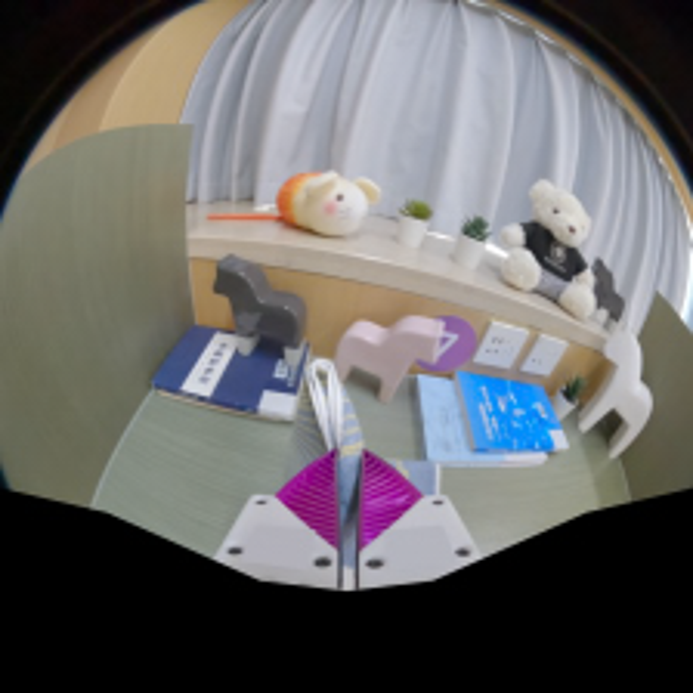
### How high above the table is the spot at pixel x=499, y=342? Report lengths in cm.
Its height is 11.3cm.

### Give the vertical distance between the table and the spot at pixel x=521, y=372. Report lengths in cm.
Its height is 5.7cm.

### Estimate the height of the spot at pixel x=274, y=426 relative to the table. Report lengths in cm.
Its height is 0.0cm.

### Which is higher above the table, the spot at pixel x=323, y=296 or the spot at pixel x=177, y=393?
The spot at pixel x=323, y=296 is higher.

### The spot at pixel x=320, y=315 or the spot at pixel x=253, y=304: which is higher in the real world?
It's the spot at pixel x=253, y=304.

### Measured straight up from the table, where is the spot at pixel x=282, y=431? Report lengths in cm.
Its height is 0.0cm.

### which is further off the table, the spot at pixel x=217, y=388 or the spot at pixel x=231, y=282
It's the spot at pixel x=231, y=282.

